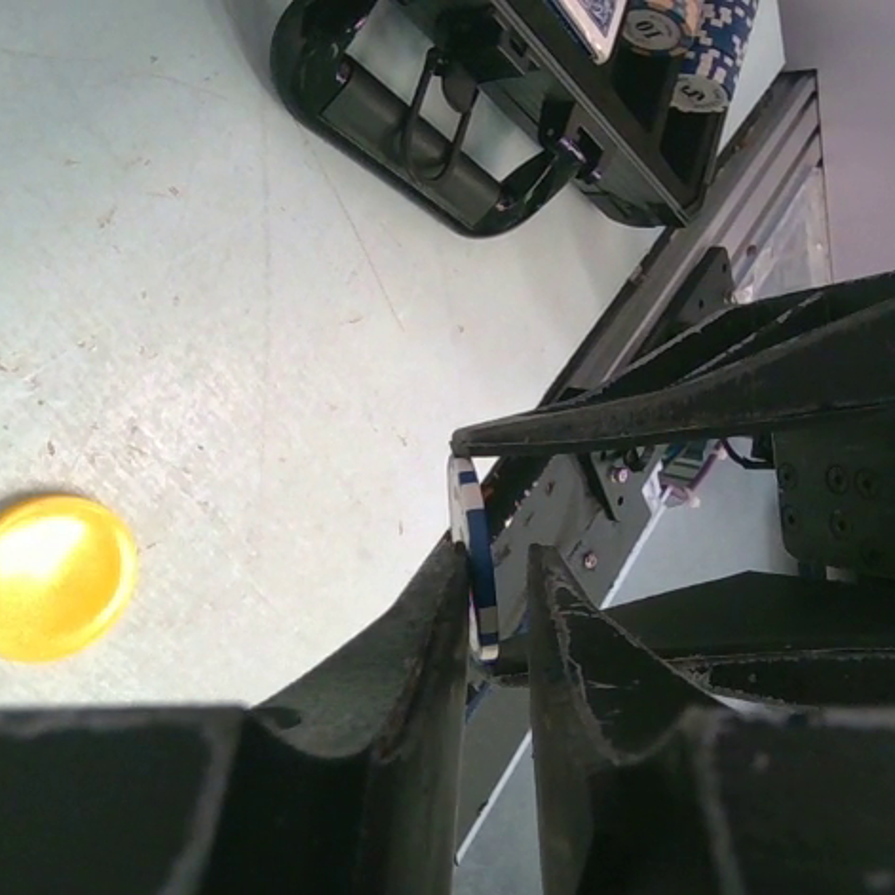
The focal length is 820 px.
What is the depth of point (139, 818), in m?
0.03
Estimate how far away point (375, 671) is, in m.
0.09
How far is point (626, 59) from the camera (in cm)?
37.2
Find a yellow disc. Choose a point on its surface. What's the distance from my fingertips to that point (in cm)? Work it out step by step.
Where the fingertips would meet: at (495, 557), depth ≈ 14.9 cm
Yellow disc: at (48, 559), depth ≈ 23.8 cm
Ahead = object depth - fingertip depth = 23.8 - 14.9 = 8.9 cm
Right of the fingertips ≈ -13.2 cm
Down from the fingertips ≈ 1.2 cm
Distance = √(ahead² + right² + down²) = √(8.9² + (-13.2)² + 1.2²) = 16.0 cm
